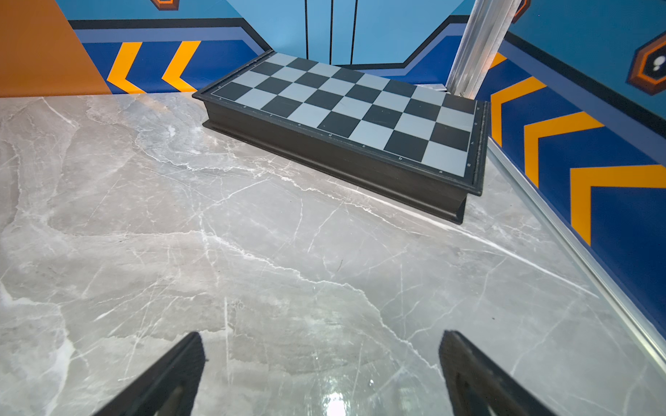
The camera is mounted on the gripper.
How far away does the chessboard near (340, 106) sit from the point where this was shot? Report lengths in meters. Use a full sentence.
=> From the viewpoint of this photo, the chessboard near (340, 106) is 0.28 m away.
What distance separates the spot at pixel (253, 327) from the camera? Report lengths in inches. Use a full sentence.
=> Along the camera's viewing axis, the spot at pixel (253, 327) is 7 in out.
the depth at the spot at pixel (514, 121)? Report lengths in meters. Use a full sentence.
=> From the lens, the spot at pixel (514, 121) is about 0.36 m away.
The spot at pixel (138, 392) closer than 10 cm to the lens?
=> yes
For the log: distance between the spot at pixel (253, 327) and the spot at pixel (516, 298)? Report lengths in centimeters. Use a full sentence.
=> The straight-line distance between the spot at pixel (253, 327) and the spot at pixel (516, 298) is 19 cm.
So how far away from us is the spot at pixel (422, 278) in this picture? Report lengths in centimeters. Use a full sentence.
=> In camera coordinates, the spot at pixel (422, 278) has a depth of 20 cm.
